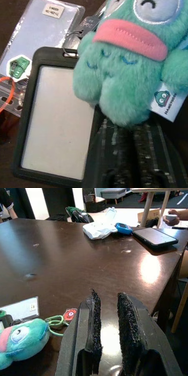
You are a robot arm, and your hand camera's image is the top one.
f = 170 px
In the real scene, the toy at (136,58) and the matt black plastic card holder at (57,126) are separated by 6.4 cm, point to point.
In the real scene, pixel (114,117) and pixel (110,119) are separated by 0.3 cm, point to point.
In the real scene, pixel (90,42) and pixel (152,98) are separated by 4.3 cm, point to point.
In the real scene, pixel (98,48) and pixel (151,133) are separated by 4.7 cm, point to point.
